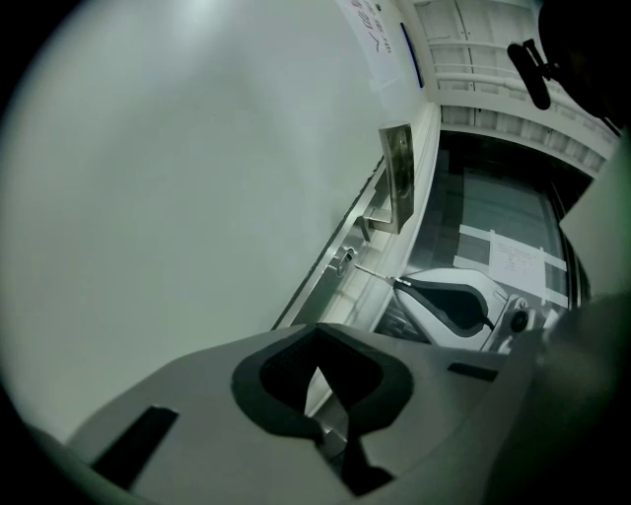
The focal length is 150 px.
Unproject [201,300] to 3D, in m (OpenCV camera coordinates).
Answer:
(-0.082, 0.036, 0.089)

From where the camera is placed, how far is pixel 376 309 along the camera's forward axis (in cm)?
25.6

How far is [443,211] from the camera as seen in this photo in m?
0.57

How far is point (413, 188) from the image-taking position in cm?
12.5

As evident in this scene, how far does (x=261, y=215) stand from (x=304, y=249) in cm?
5.7

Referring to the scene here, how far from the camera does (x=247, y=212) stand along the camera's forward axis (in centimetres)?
9.8

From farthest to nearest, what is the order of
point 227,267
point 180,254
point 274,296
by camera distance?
1. point 274,296
2. point 227,267
3. point 180,254

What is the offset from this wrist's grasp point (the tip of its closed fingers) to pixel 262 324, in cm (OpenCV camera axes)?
(-6.1, 2.1, 2.7)

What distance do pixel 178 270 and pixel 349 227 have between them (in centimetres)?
17.0

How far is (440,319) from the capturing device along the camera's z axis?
10.3 centimetres

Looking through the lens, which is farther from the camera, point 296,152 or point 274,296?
point 274,296

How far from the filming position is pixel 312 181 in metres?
0.13

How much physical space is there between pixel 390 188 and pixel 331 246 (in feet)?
0.30

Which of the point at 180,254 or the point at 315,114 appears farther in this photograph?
the point at 315,114

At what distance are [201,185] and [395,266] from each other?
0.31 meters

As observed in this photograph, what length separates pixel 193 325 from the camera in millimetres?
87

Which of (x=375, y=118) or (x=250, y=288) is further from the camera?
(x=375, y=118)

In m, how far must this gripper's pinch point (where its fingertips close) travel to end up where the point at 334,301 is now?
0.10

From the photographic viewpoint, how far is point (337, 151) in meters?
0.14

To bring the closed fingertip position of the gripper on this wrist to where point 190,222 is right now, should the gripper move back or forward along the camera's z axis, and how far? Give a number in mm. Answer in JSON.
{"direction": "back", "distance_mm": 37}

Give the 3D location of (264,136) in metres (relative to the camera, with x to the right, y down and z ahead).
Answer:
(-0.035, -0.080, 0.086)

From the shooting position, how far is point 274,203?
0.363ft

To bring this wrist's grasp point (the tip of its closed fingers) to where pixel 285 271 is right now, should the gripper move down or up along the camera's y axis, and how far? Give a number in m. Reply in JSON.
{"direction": "up", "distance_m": 0.033}

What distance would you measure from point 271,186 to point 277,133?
0.135ft

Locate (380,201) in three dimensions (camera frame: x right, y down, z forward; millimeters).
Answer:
(95, -72, 203)

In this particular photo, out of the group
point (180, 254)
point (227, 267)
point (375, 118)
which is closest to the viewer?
point (180, 254)

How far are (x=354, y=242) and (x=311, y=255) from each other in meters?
0.07
